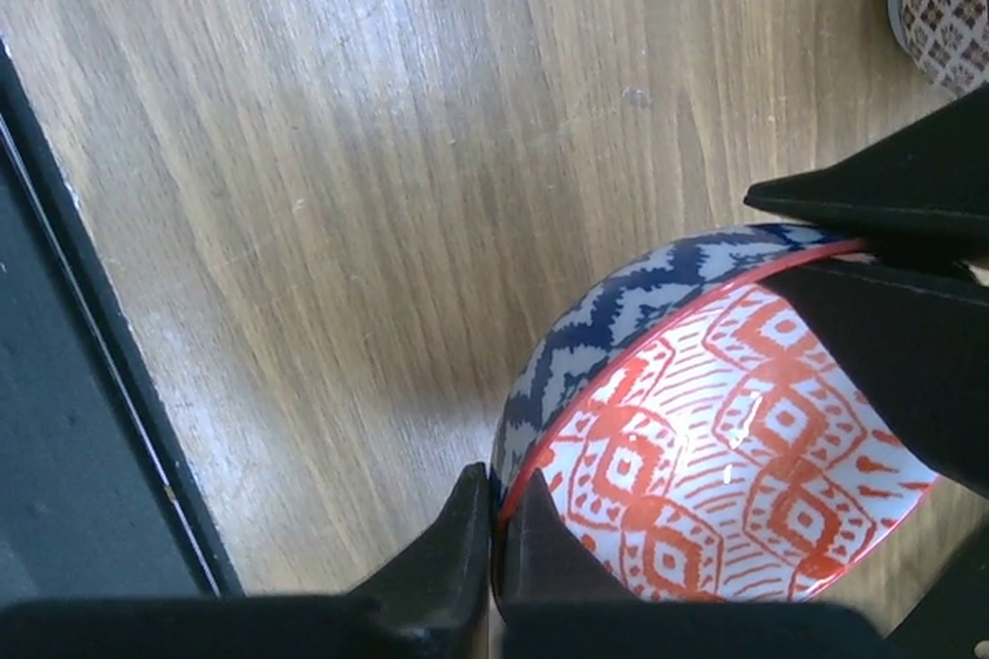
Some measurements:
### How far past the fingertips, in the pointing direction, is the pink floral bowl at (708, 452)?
2.5 centimetres forward.

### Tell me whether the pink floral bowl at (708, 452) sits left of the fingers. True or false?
False

